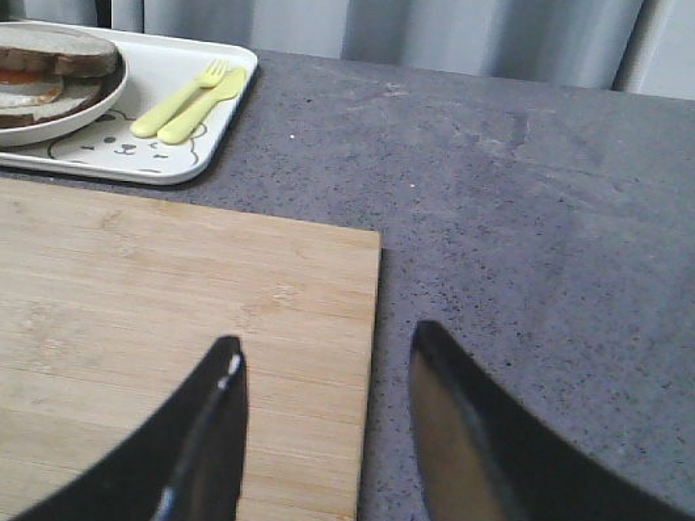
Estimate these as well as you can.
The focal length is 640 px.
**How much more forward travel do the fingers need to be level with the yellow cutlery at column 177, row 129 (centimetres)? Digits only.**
42.1

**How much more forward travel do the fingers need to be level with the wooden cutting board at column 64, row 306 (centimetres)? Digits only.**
20.7

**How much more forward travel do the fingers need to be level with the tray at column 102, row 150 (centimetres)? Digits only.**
39.0

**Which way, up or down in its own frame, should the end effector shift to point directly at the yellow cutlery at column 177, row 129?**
down

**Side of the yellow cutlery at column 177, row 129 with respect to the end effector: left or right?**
left

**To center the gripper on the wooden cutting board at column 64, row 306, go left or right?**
left

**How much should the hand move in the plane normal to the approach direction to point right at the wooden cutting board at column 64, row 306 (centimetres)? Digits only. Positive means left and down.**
14.2, 10.5

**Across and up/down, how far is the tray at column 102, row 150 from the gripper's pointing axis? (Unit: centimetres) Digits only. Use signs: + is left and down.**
17.7, 7.1

